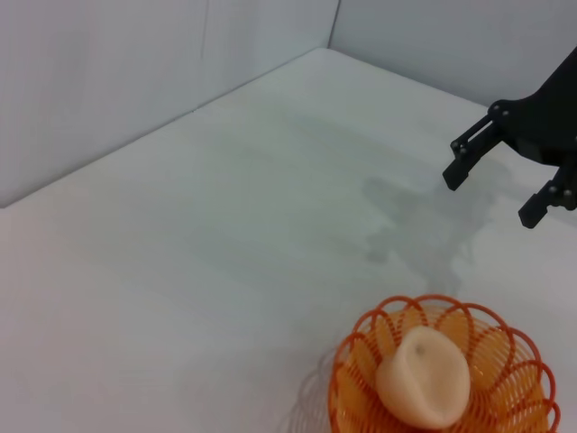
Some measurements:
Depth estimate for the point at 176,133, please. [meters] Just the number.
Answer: 0.616
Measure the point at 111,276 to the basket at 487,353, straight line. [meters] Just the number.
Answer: 0.281
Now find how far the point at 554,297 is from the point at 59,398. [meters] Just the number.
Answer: 0.425
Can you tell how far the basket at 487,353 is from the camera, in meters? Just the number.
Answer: 0.391
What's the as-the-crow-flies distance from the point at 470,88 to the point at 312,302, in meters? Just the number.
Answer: 0.583
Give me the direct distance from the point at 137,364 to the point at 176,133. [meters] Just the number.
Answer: 0.318
